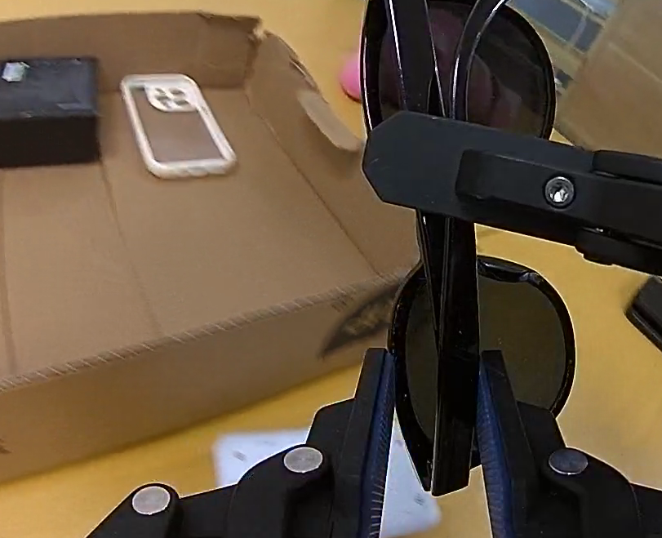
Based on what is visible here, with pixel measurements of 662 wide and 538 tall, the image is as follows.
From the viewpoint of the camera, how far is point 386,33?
110mm

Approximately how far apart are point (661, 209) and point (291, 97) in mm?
406

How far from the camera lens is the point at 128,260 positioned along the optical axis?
0.306 meters

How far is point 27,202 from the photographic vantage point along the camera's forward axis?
1.004 ft

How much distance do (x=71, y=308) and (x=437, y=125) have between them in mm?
254

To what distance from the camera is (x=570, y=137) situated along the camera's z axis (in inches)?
30.30

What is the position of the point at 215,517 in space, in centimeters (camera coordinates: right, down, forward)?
(-2.1, 4.0, 7.4)

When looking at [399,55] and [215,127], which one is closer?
[399,55]

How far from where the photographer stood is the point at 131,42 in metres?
0.406

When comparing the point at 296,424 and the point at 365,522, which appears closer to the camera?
the point at 365,522

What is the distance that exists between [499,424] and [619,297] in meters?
0.458

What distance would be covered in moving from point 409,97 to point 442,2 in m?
0.033

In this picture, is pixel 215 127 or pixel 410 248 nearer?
pixel 410 248

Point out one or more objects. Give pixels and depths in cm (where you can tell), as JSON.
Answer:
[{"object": "clear phone case", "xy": [177, 126]}, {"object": "small black box", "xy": [37, 108], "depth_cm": 30.7}]

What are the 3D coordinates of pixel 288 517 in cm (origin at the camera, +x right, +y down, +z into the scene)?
(-0.8, 3.7, 6.8)

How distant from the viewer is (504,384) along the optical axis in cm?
9.8

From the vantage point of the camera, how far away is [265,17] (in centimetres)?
70.2

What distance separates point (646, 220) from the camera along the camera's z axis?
0.193ft
